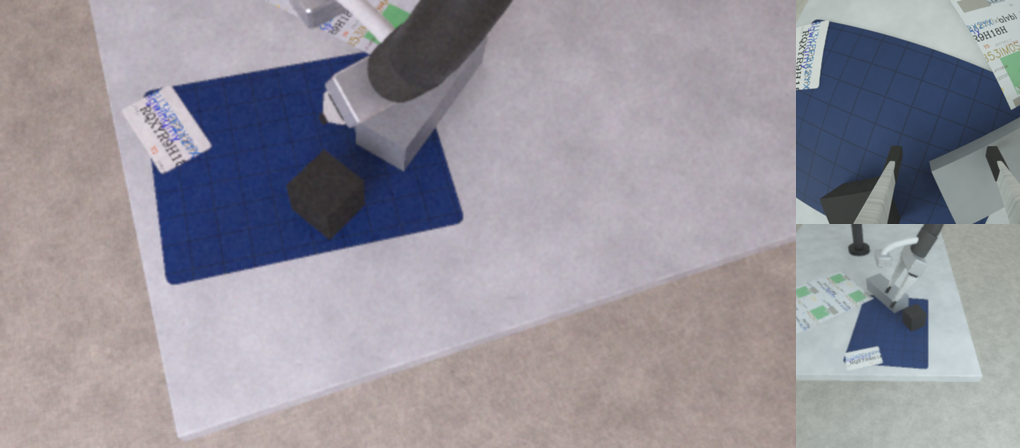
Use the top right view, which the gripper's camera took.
From the viewpoint, the card near (806, 57) is farther than the block near (852, 202) by approximately 6.7 centimetres.
From the viewpoint, the spot at (1017, 133) is farther than the spot at (867, 212) by approximately 5.4 centimetres.
The image puts the spot at (833, 125) at a depth of 17.6 centimetres.
A string stretched from the block near (852, 202) to the card near (806, 57) would measure 16.7 centimetres.
The distance between the lens and the spot at (851, 128) is 17.5 centimetres.
Measured from the camera, the spot at (932, 21) is 18.1 centimetres away.
